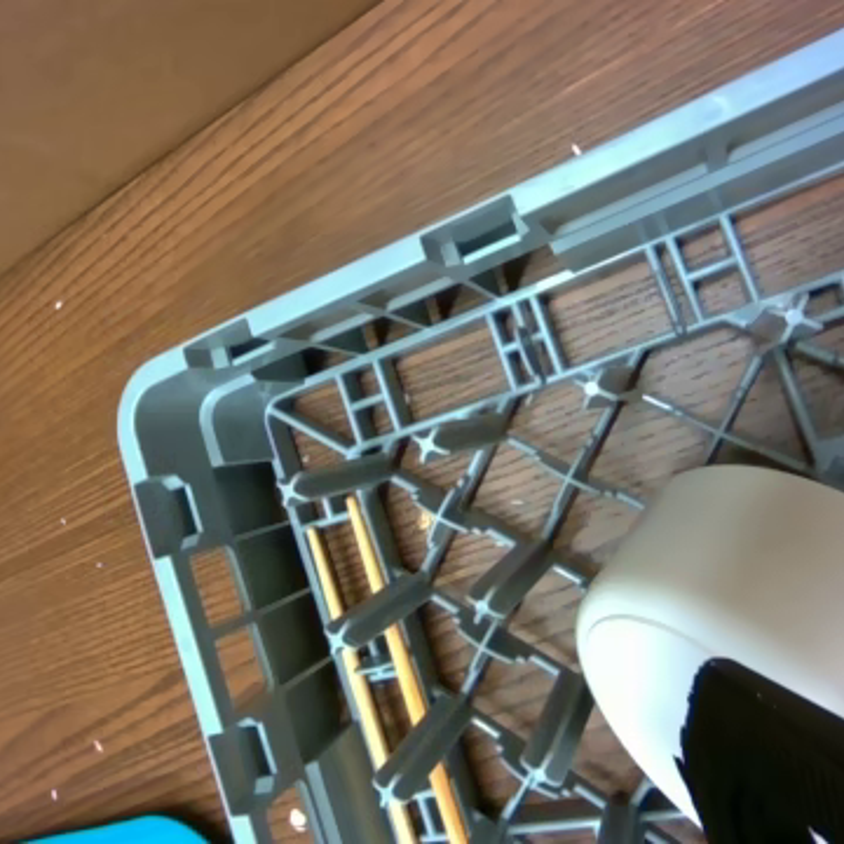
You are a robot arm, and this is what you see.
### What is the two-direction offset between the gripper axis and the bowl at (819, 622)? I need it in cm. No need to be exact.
To line the gripper up with the bowl at (819, 622) in its own frame, it should move 11 centimeters right and 4 centimeters down.

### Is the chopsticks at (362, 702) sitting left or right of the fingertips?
Pretty sure it's right.

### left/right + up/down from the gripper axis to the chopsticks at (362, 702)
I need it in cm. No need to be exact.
The gripper should go 2 centimeters right and 18 centimeters down.

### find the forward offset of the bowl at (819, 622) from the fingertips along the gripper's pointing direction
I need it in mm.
Roughly 67 millimeters.

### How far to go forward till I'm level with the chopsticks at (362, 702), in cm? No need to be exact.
That'd be 18 centimeters.

